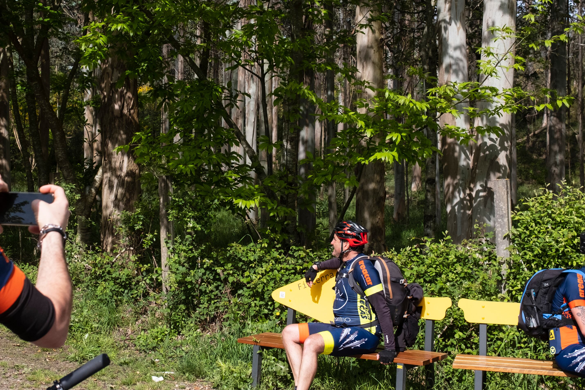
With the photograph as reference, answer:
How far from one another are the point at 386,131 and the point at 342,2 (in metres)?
3.20

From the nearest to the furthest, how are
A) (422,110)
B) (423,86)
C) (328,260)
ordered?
(328,260) < (422,110) < (423,86)

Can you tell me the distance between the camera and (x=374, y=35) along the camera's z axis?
1097 centimetres

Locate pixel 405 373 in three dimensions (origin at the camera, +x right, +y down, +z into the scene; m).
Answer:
(0.94, 1.49, 6.46)

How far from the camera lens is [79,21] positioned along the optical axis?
57.5ft

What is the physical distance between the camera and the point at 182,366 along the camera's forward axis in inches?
295

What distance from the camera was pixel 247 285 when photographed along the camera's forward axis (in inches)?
326

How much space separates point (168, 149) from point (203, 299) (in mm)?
1788

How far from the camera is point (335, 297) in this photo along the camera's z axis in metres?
6.65

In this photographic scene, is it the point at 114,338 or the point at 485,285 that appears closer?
the point at 485,285

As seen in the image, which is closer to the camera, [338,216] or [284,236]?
[284,236]

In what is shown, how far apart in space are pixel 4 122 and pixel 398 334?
46.7ft

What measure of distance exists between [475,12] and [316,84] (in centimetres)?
475

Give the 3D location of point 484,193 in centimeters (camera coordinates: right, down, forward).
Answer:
(240, -2, 986)

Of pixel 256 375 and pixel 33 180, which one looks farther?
pixel 33 180

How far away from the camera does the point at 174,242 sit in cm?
882

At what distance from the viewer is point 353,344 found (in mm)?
6394

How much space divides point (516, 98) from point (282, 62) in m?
2.81

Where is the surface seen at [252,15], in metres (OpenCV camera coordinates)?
(-0.50, -2.21, 9.31)

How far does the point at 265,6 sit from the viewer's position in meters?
14.0

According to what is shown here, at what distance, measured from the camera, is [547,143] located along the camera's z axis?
33.4m

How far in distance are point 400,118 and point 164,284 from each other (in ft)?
11.4

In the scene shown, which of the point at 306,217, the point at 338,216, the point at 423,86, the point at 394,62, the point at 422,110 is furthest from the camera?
the point at 394,62
